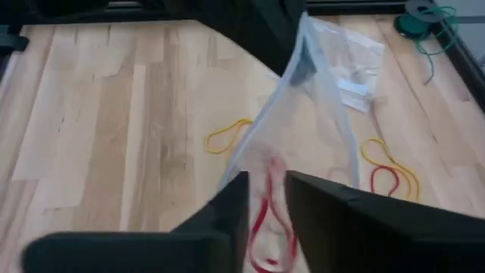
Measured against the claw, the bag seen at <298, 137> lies right.
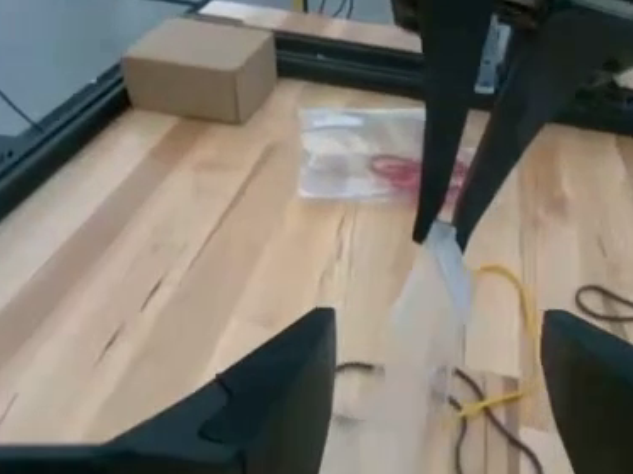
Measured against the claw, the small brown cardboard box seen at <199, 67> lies left.
